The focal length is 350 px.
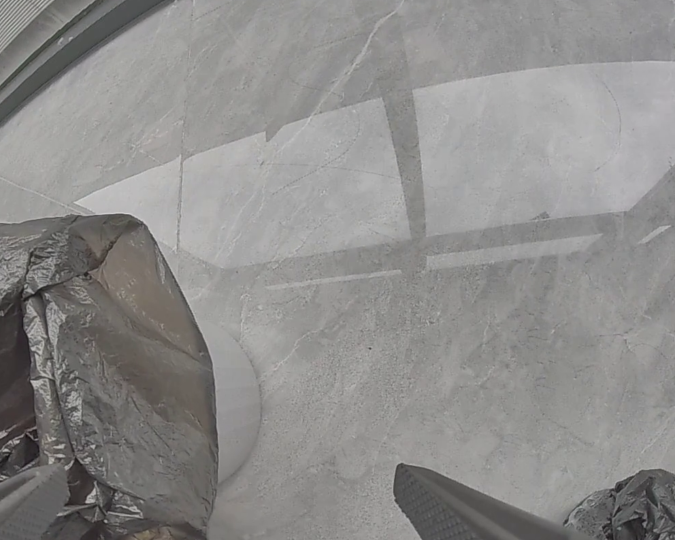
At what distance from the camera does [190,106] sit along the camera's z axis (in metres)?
0.43

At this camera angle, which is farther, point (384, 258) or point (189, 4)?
point (189, 4)

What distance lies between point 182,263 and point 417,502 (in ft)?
1.17

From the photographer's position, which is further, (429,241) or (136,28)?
(136,28)

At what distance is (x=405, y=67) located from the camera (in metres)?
0.36

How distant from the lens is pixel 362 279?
0.33 m

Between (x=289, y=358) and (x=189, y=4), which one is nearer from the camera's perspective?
(x=289, y=358)

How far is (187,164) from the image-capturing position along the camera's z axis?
0.41 metres

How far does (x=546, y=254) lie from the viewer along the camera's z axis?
0.29 metres

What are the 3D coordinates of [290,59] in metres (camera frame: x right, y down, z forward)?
(-0.044, -0.261, 0.405)

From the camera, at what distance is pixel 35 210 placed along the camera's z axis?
0.49 metres

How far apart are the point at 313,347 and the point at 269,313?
55mm

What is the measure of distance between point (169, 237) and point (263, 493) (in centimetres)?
30.3

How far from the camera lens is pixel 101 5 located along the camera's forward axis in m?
0.53

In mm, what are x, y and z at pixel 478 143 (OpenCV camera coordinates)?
(135, -116, 328)

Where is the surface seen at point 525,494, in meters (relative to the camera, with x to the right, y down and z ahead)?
(0.165, 0.172, 0.252)

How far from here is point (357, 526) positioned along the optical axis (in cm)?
27.0

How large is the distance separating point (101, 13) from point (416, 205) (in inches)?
28.67

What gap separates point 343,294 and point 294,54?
304 mm

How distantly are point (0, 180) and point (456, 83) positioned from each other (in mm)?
923

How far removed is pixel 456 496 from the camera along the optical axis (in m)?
0.07
